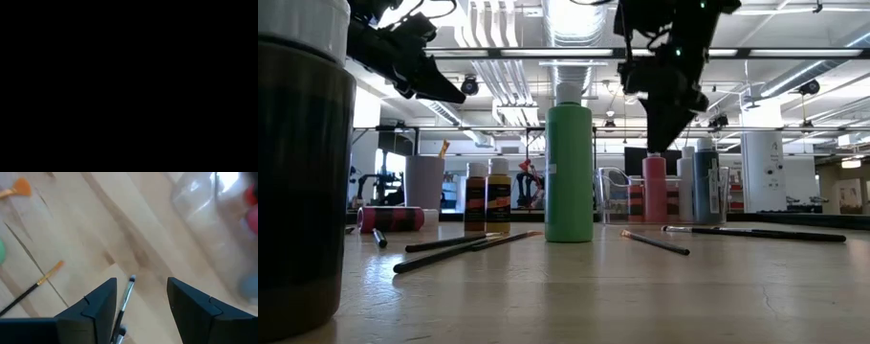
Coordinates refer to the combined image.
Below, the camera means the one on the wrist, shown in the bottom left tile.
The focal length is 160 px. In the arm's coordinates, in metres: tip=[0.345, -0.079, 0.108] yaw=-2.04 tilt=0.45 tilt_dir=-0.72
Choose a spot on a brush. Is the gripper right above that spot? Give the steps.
Brush: at (124, 300)
Going straight down, the gripper lands at: (128, 277)
Gap right in the image ≈ -0.006 m
Gap up in the image ≈ -0.033 m
Image right, in the arm's axes = (cos(yaw), sin(yaw)) = (cos(-2.04), sin(-2.04)) = (-0.452, -0.892)
Image up, in the arm's axes = (-sin(yaw), cos(yaw)) = (0.892, -0.452)
Move = gap right × image right + gap up × image up = -0.006 × (-0.452, -0.892) + (-0.033) × (0.892, -0.452) = (-0.027, 0.020) m
Target = tip + move = (0.345, -0.079) + (-0.027, 0.020) = (0.318, -0.059) m
Length of the move = √((-0.027)² + 0.020²) = 0.034 m
Lined up (within 0.02 m)? 0.034 ≥ 0.02, so no
